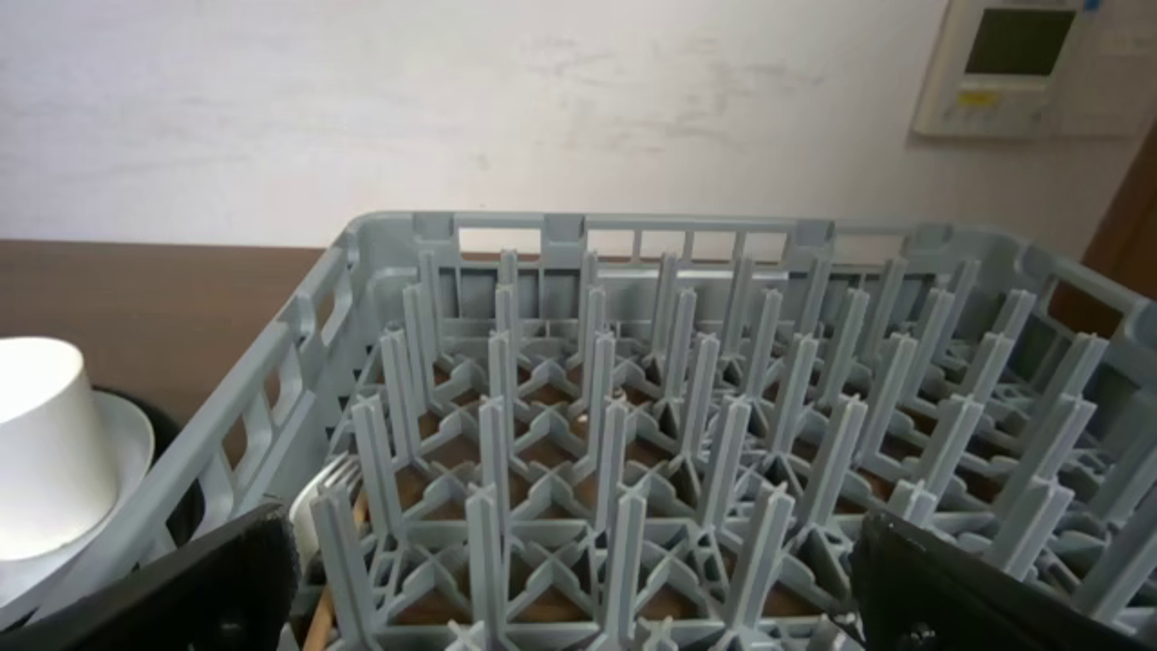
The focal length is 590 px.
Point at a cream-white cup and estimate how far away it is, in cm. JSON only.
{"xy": [58, 462], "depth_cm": 24.7}
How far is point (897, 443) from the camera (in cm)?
36.7
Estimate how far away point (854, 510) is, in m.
0.316
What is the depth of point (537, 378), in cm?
40.7
